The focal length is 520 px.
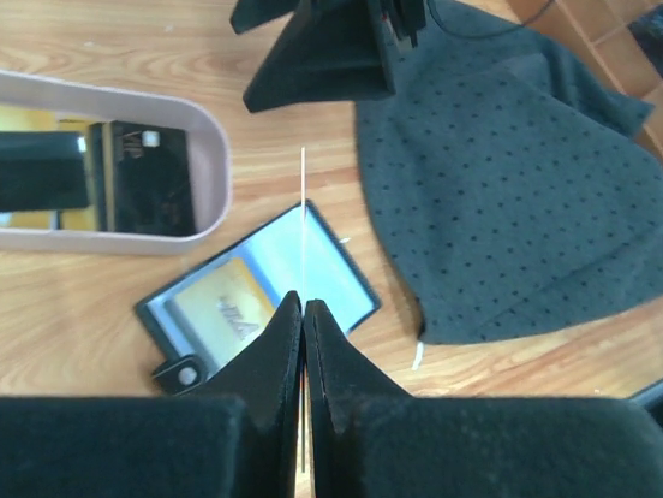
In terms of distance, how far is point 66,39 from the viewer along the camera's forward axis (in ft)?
1.193

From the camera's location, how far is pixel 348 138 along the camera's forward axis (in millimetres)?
453

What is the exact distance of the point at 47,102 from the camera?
322 millimetres

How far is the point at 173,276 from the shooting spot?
35.2 centimetres

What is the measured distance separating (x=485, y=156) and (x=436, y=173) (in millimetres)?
43

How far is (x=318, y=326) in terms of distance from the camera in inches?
4.66

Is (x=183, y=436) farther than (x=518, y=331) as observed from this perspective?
No

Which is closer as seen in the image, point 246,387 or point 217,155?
point 246,387

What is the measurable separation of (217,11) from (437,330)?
319 millimetres

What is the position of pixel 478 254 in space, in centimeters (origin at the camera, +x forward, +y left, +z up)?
(44.8, -12.5, -0.4)

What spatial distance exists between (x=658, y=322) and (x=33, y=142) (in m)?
0.616

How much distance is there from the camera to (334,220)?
42.3 cm

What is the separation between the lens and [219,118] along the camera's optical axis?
0.401 metres

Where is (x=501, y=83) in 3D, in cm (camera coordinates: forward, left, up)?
(45.5, -14.8, 14.4)

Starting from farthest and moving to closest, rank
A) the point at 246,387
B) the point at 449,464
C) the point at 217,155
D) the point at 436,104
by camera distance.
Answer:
1. the point at 436,104
2. the point at 217,155
3. the point at 246,387
4. the point at 449,464

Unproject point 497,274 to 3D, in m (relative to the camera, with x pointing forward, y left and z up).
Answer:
(0.457, -0.144, -0.022)

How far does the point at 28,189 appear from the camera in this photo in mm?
308

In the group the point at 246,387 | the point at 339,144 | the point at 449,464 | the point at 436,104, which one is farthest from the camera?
the point at 436,104

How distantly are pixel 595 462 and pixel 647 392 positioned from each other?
59.9 centimetres

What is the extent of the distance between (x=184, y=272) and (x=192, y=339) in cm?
4.8

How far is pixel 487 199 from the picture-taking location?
17.61 inches

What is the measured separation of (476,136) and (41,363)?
37.0cm

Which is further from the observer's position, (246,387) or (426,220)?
(426,220)
